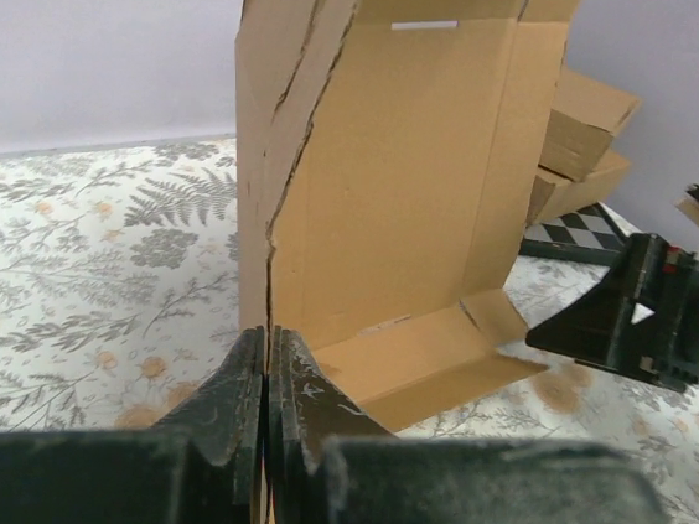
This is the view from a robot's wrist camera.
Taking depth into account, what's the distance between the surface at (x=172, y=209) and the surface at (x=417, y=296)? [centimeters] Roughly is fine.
27 cm

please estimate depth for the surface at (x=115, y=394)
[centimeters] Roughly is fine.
37 cm

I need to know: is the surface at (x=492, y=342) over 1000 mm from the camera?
no

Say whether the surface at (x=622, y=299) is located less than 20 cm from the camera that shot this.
no

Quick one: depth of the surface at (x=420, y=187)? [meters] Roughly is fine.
0.40 m

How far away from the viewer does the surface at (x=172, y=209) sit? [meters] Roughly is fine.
0.55 m

